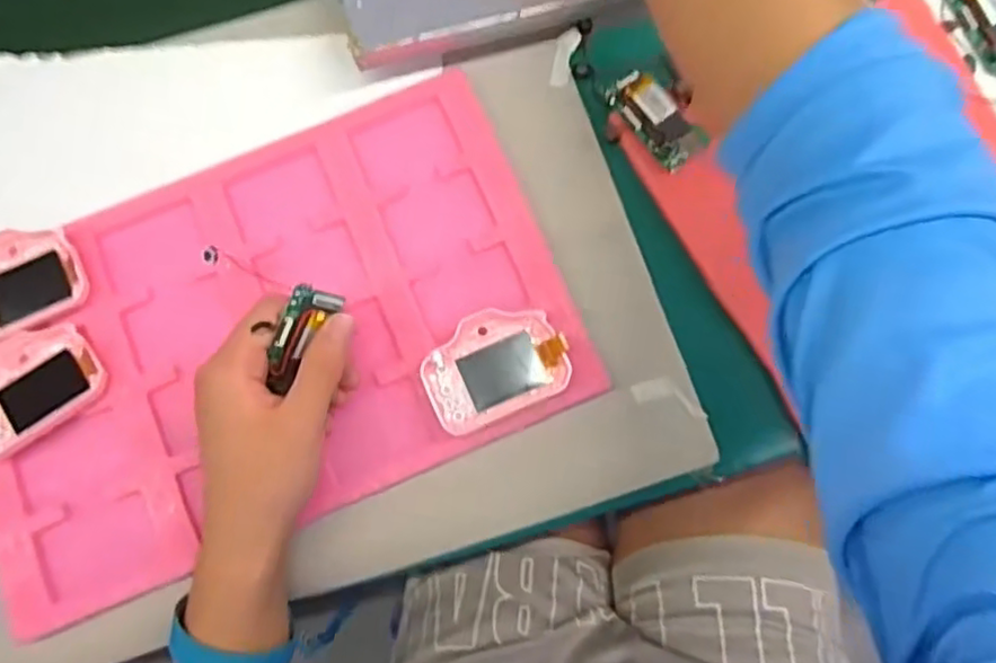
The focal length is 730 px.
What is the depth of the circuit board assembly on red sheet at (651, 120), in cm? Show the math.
Edges: (615, 83), (697, 153)
Actual size ~ 6.9 cm
Apparent size = sqrt((697 - 615)**2 + (153 - 83)**2) = 108 px
Distance from the camera = focal length * actual size / apparent size = 730 * 6.9 / 108 = 46.6 cm
